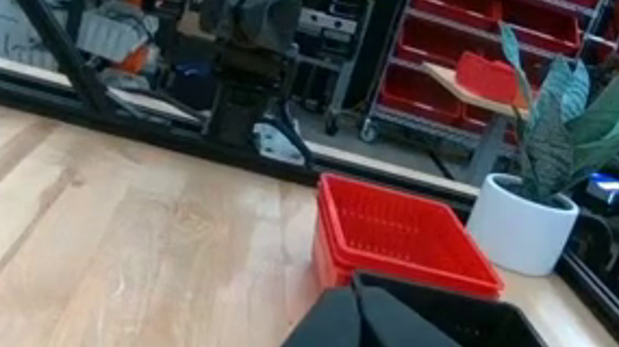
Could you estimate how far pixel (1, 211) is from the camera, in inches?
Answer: About 19.4 inches.
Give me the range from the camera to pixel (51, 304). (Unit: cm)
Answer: 40.5 centimetres.
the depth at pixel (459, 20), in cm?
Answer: Pixel (459, 20) sits about 392.8 centimetres away.
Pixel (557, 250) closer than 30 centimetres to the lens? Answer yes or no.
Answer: No
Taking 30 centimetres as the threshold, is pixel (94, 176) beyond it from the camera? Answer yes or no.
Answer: Yes
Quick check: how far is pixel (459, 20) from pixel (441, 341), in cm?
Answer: Somewhere around 402.0 centimetres.
